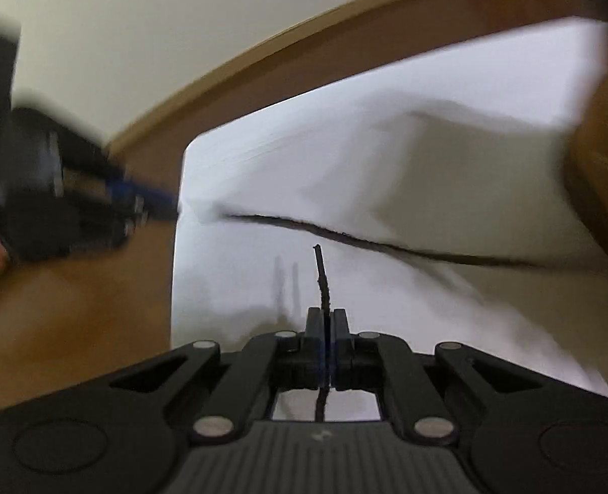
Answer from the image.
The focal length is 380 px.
distance camera to the spot at (86, 97): 1.49 meters.
distance camera to the spot at (422, 313): 0.18 meters.
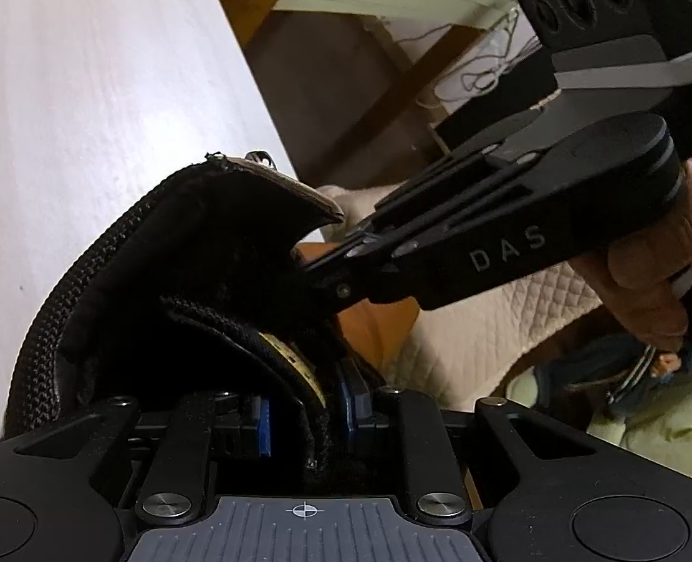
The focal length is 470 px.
distance camera to the spot at (658, 394): 1.34 meters.
distance camera to the spot at (501, 202): 0.14 meters.
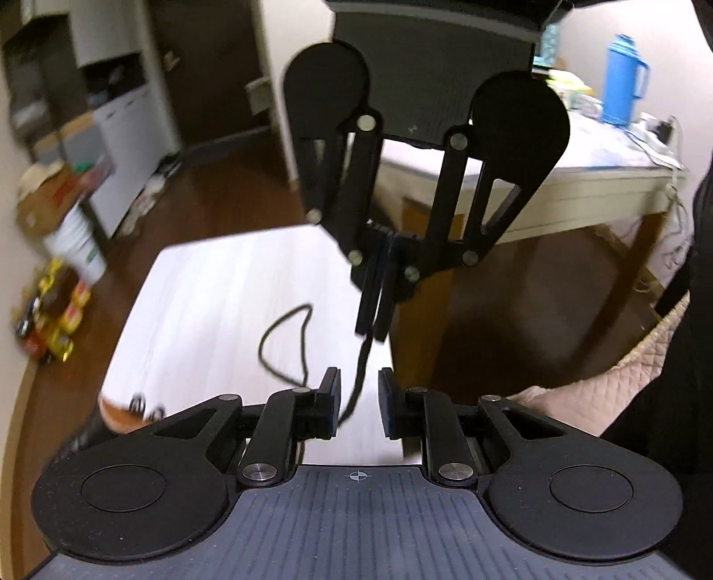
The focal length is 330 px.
distance camera to the spot at (267, 103): 2.42 meters.
distance camera to the spot at (135, 127): 1.97 meters.
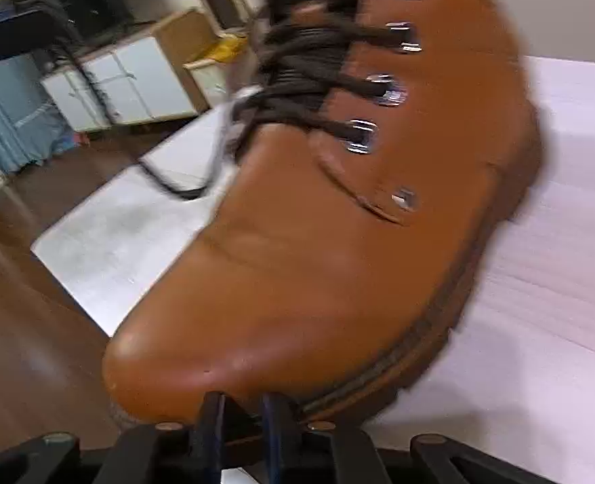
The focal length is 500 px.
distance camera to the spot at (430, 467): 0.07 meters.
distance camera to the spot at (34, 311): 1.82 meters.
